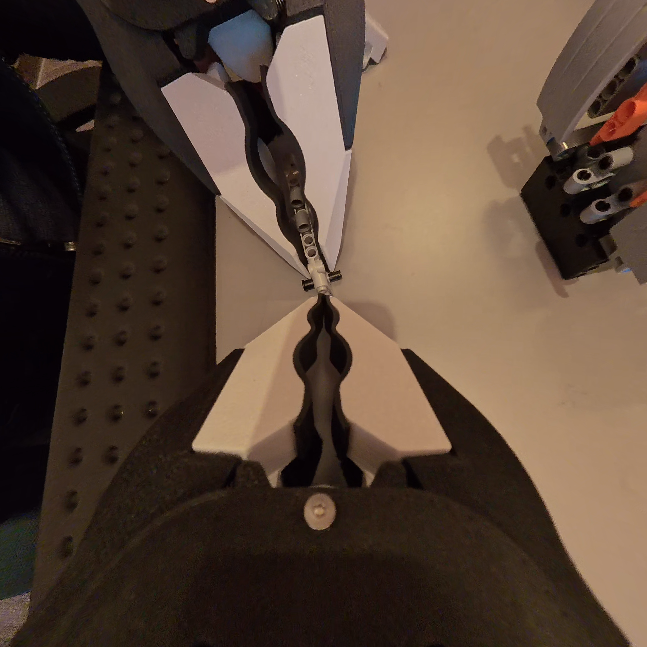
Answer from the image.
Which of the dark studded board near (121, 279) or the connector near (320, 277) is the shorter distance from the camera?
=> connector
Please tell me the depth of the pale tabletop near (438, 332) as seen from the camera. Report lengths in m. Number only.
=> 0.147
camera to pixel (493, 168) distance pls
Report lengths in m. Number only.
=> 0.161
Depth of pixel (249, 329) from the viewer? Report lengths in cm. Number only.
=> 17.1
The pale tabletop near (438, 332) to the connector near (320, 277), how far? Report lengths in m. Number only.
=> 0.070
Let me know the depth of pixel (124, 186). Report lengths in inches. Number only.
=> 7.6
